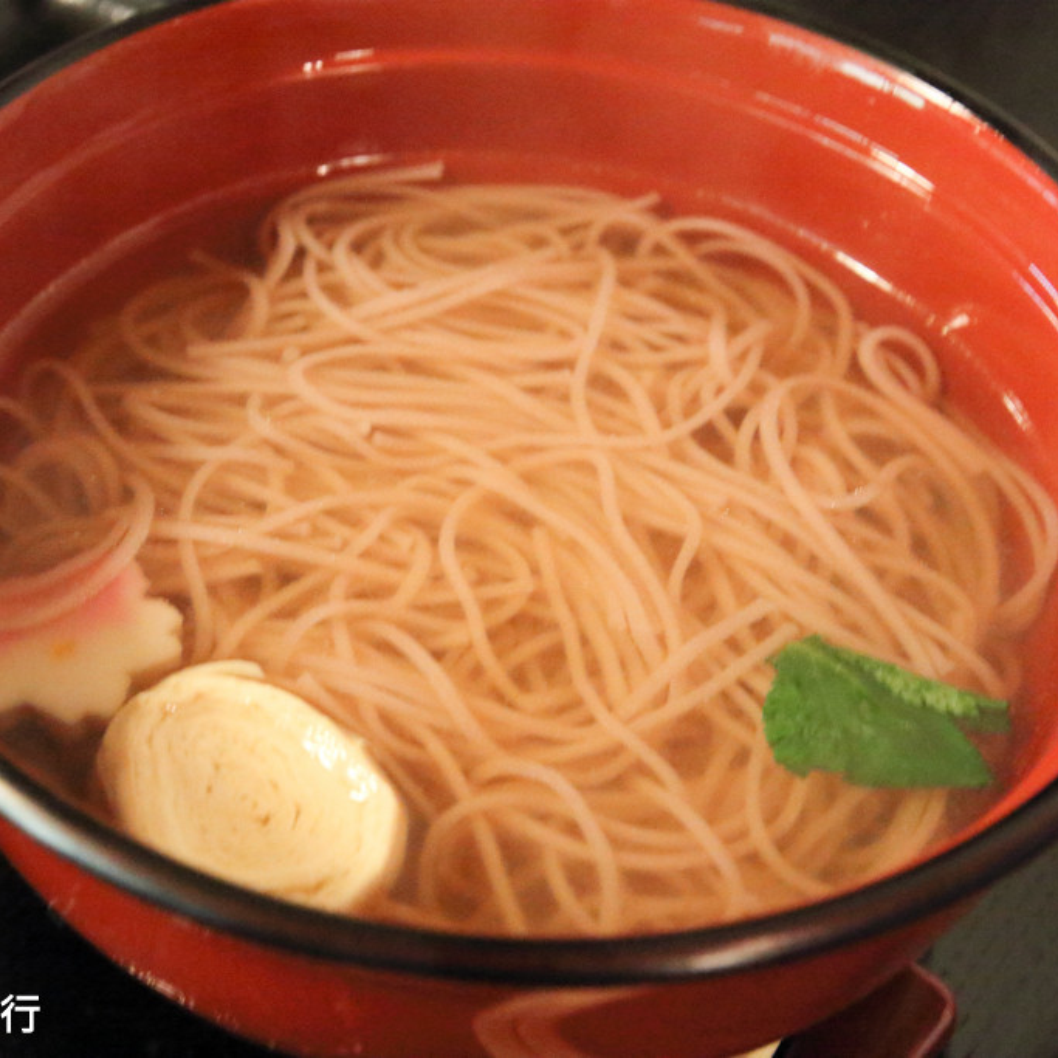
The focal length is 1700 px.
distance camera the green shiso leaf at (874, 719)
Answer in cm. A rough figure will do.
That's 21 cm.
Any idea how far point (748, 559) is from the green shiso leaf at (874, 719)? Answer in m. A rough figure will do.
They're about 0.03 m apart.
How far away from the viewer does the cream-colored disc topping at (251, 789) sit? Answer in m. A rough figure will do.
Somewhere near 0.20 m.
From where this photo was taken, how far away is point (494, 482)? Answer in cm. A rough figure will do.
Around 24 cm.
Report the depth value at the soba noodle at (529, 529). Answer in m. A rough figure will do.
0.23 m from the camera.
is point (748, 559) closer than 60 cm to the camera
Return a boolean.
True
